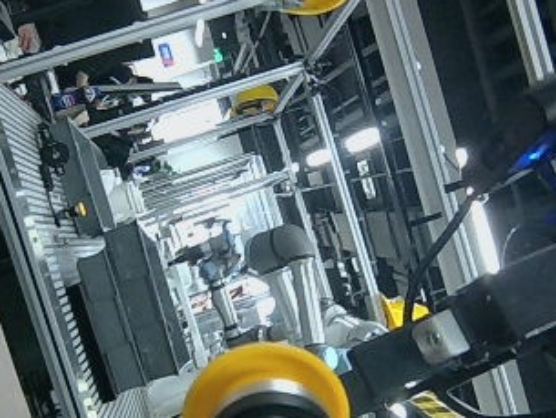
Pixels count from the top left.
Prompt: By what amount is the spot at <11, 181> deeper than the spot at <547, 287>? (Unit: m)
Response: About 1.395 meters.

Prompt: Is the spot at <343, 409> or the spot at <2, 95> the nearer one?
Response: The spot at <343, 409> is nearer.

Prompt: From the camera, how far is the spot at <509, 110>? (Unit: m)
Response: Maybe 0.413 meters.

Prompt: Guess how far the spot at <228, 367> is from the lens. (Unit: m)
Response: The camera is 0.188 meters from the spot at <228, 367>.

Prompt: What's the camera's distance to the spot at <81, 393>? (Unit: m)
Response: Roughly 1.702 meters from the viewpoint.

Prompt: What is the distance between the spot at <509, 110> and the spot at <547, 287>, measured point to point? (Unit: m)
Response: Looks like 0.097 meters.

Prompt: Straight-line distance, the spot at <11, 181> to the spot at <81, 393>? (Unit: m)
Response: Estimated: 0.460 meters.

Prompt: Could you work out the distance between the spot at <343, 409> and the spot at <228, 367>? (Unit: m)
Response: Roughly 0.027 meters.

